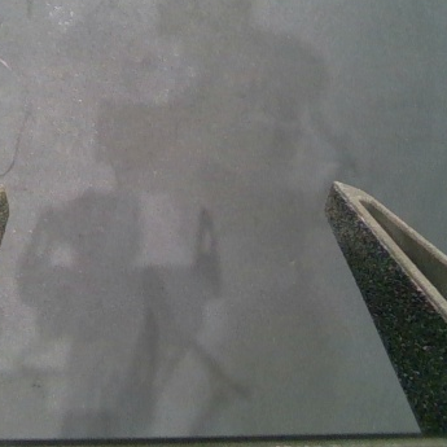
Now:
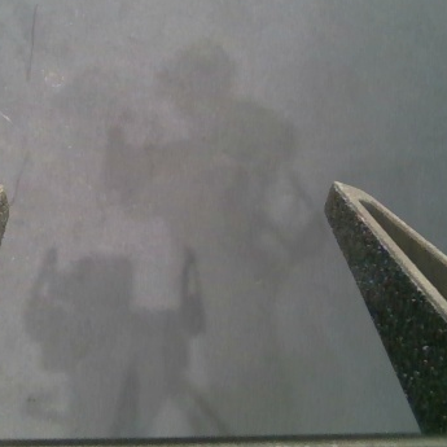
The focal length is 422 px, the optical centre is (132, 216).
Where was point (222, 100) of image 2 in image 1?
[263, 45]
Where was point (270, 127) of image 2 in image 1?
[318, 80]
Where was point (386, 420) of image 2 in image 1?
hidden
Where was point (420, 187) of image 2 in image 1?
out of view
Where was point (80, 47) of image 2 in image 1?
out of view
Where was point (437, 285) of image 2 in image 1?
on the gripper
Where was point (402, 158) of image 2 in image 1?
out of view
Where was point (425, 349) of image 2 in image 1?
on the gripper
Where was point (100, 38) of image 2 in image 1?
out of view
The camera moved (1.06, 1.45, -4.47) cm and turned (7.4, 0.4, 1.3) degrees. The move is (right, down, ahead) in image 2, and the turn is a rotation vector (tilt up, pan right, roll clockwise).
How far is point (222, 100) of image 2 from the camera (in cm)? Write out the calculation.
Same point in image 1: (263, 45)
Lens distortion: small
Corrected for the turn = (263, 45) rotated by (-7.4, -0.4, -1.3) degrees = (251, 103)
Parallax in x = 251 - 222 = 29 px
Pixels from centre = 251 - 132 = 119 px
Depth = (focal length * move right - pixels from centre * move ahead) / parallax = (422 * 1.06 - 119 * (-4.47)) / 29 = (447.32 - (-531.93)) / 29 = 979.25 / 29 = 33.8 cm
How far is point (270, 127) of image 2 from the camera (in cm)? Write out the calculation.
Same point in image 1: (318, 80)
Lens distortion: small
Corrected for the turn = (318, 80) rotated by (-7.4, -0.4, -1.3) degrees = (306, 134)
Parallax in x = 306 - 270 = 36 px
Pixels from centre = 306 - 132 = 174 px
Depth = (focal length * move right - pixels from centre * move ahead) / parallax = (422 * 1.06 - 174 * (-4.47)) / 36 = (447.32 - (-777.78)) / 36 = 1225.1 / 36 = 34.0 cm
